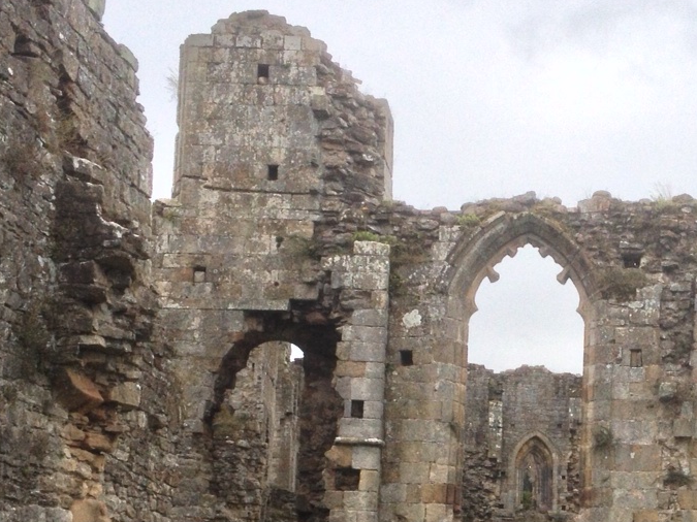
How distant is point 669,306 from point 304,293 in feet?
17.0

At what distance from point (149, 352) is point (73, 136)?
2170 millimetres

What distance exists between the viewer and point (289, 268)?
20.3 meters

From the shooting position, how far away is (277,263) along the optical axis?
2042 centimetres

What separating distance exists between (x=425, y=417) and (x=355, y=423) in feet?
3.22

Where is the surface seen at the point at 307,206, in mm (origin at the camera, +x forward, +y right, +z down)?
(20638, -576, -774)

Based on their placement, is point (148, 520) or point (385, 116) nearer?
point (148, 520)

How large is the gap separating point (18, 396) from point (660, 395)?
1033cm

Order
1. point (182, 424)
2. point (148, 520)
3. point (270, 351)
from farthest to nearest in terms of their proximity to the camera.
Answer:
point (270, 351) > point (182, 424) > point (148, 520)

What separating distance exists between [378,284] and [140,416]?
260 inches

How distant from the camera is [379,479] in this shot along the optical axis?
18979 millimetres

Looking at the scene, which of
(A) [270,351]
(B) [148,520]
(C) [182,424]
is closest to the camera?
(B) [148,520]

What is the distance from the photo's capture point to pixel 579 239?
64.9 feet

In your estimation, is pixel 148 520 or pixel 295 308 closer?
pixel 148 520

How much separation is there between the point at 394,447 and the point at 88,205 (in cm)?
819

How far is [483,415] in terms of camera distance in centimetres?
3119

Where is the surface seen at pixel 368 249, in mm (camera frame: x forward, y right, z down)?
(19842, 288, -162)

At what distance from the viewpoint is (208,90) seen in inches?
849

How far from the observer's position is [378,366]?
63.4ft

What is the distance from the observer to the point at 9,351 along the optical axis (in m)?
10.9

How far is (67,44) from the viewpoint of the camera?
12556mm

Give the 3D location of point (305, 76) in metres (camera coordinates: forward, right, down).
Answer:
(21.43, -0.61, -2.74)
